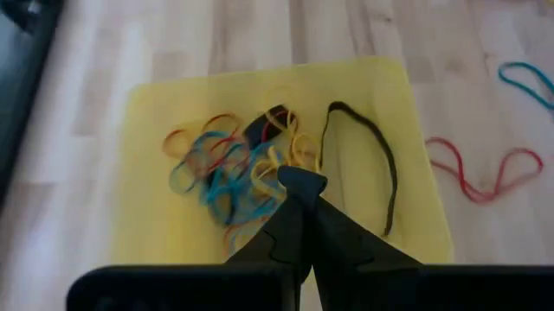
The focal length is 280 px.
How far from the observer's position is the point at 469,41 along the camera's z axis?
1.072ft

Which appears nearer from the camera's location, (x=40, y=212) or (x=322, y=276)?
(x=322, y=276)

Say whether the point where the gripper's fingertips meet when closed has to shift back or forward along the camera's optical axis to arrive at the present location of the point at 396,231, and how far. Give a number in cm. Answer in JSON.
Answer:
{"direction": "forward", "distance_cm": 15.3}

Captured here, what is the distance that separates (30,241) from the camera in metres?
0.287

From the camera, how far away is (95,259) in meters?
0.276

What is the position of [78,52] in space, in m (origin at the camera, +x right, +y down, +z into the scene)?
(-0.267, -0.141, 0.368)

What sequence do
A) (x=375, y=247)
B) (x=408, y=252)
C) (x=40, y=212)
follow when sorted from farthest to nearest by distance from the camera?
(x=40, y=212) → (x=408, y=252) → (x=375, y=247)

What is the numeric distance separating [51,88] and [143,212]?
0.217 meters

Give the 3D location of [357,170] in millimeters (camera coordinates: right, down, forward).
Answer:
(80, 13, 286)

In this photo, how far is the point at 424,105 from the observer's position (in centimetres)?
30.4

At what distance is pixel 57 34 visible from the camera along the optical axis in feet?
1.248

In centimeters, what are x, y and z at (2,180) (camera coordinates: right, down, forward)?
(-30.1, 2.4, 30.1)

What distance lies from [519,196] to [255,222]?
0.255m

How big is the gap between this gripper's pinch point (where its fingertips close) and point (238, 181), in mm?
182

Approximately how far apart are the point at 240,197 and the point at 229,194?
0.011 m

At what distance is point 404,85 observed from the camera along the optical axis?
0.315 m

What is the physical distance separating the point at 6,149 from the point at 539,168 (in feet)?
1.849

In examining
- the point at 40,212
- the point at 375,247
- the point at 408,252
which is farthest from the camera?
the point at 40,212

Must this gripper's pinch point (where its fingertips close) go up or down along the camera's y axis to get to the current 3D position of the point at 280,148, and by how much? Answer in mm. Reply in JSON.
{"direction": "up", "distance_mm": 30}

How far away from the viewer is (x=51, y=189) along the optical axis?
0.305 metres

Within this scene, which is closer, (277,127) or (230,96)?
(277,127)

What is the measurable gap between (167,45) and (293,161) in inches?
9.04

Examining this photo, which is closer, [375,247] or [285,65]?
[375,247]

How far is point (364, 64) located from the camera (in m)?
0.328

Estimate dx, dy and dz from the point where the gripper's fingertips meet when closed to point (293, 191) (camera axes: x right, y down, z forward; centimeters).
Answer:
(-0.5, -0.7, -0.5)

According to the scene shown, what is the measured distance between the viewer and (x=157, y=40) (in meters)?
0.365

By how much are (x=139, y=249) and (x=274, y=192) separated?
145 millimetres
